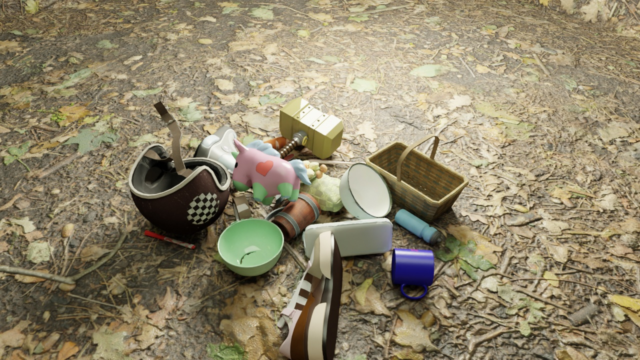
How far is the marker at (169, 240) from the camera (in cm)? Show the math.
Opposite edges: (144, 232), (195, 247)
Physical size parallel to the image plane ≈ 13.2 cm
Apparent size = √((195 − 144)² + (247 − 232)²) = 53 px
Focal length ≈ 460 px
Distance = focal length × physical size ÷ apparent size = 460 × 13.2 ÷ 53 = 114.6 cm
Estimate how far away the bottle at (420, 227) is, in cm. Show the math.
Opposite edges: (396, 213), (438, 240)
Physical size parallel to the image plane ≈ 12.5 cm
Apparent size = √((438 − 396)² + (240 − 213)²) = 50 px
Distance = focal length × physical size ÷ apparent size = 460 × 12.5 ÷ 50 = 115.0 cm
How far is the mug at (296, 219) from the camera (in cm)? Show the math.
Opposite edges: (279, 227), (317, 201)
Physical size parallel to the image plane ≈ 11.8 cm
Apparent size = √((317 − 279)² + (227 − 201)²) = 46 px
Distance = focal length × physical size ÷ apparent size = 460 × 11.8 ÷ 46 = 118.0 cm
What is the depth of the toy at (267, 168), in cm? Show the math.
Opposite edges: (233, 141), (310, 182)
Physical size parallel to the image plane ≈ 22.0 cm
Apparent size = √((310 − 233)² + (182 − 141)²) = 87 px
Distance = focal length × physical size ÷ apparent size = 460 × 22.0 ÷ 87 = 116.3 cm
